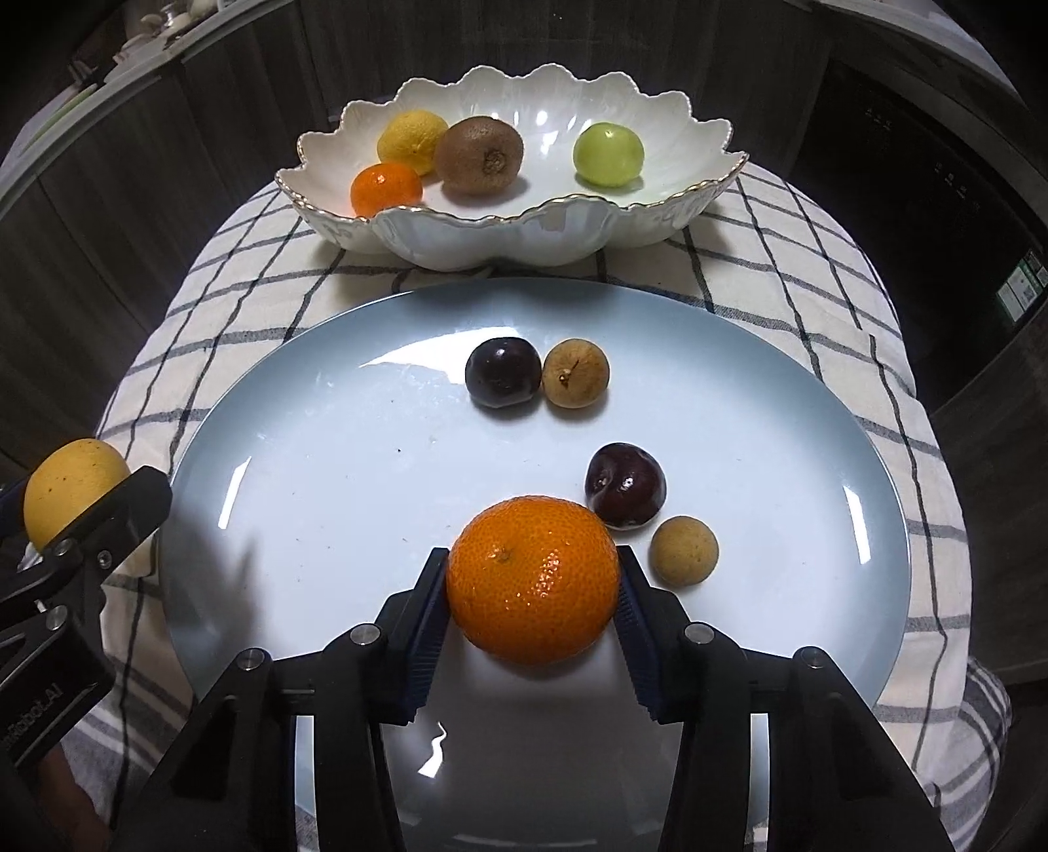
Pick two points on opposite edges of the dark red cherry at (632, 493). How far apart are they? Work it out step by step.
Actual span: about 2.8 cm
Endpoints: (594, 455), (654, 516)
Apparent span = sqrt((654 - 594)^2 + (516 - 455)^2) = 86 px
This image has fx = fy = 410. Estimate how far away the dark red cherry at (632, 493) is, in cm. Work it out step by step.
Depth = focal length * actual span / apparent span = 410 * 2.8 / 86 = 13.3 cm
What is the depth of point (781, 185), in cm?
27.1
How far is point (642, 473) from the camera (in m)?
0.125
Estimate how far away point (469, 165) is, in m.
0.197
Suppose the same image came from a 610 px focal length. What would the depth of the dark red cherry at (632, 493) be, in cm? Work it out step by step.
Depth = focal length * actual span / apparent span = 610 * 2.8 / 86 = 19.9 cm
